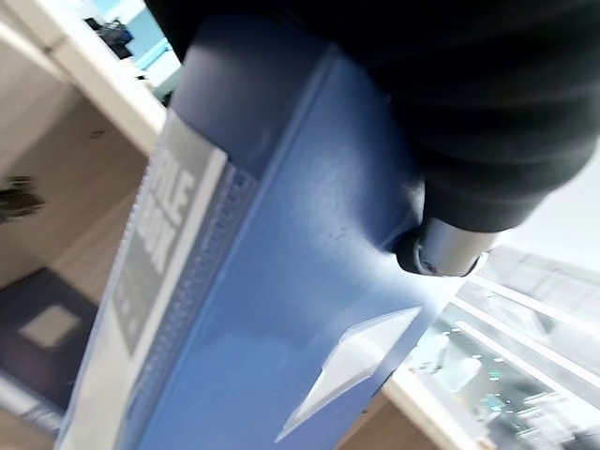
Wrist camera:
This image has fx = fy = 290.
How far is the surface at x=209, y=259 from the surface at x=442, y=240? I get 7.1 cm.
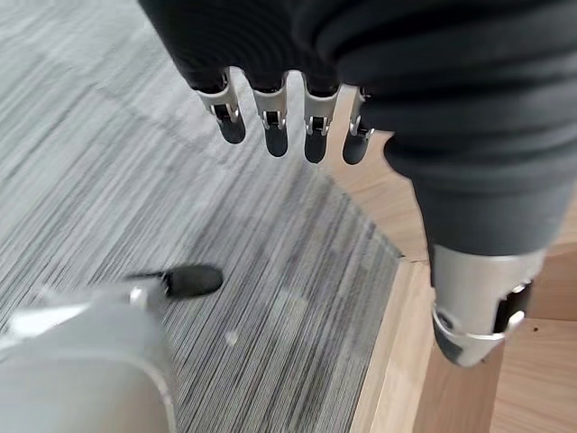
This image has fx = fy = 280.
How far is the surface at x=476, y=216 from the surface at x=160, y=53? I get 87.4 cm.
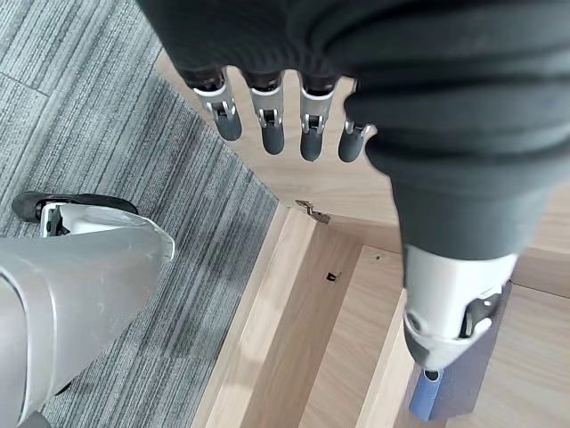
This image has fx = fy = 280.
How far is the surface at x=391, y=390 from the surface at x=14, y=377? I get 47.9 cm.
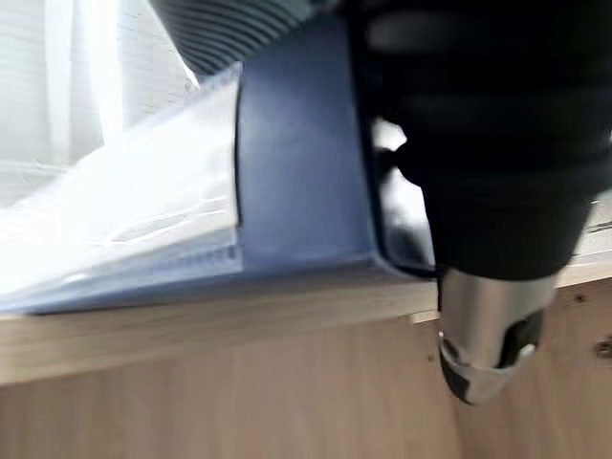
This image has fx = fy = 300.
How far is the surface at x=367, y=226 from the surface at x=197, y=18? I get 6.8 cm.
